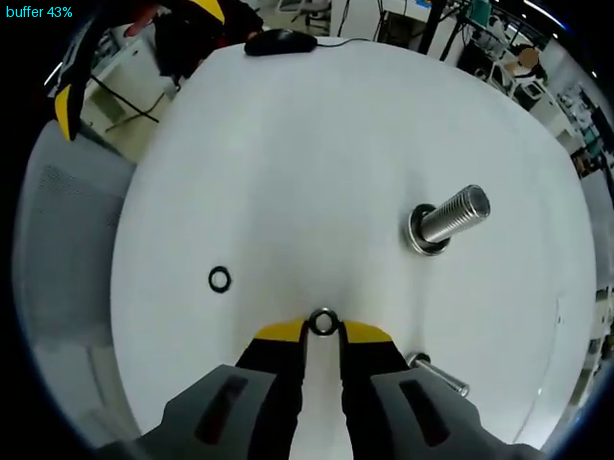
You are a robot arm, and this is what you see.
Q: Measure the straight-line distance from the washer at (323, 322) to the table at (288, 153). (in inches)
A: 4.9
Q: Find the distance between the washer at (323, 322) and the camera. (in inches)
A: 4.7
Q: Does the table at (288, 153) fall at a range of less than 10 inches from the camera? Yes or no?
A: Yes
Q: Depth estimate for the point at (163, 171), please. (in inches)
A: 5.9
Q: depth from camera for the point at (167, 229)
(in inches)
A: 5.3
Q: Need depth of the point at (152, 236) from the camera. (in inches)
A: 5.3
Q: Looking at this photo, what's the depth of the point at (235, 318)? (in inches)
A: 4.7
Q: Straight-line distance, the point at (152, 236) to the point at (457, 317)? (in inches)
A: 10.0
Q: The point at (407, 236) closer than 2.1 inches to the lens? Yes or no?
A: No
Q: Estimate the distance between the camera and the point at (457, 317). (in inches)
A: 4.6
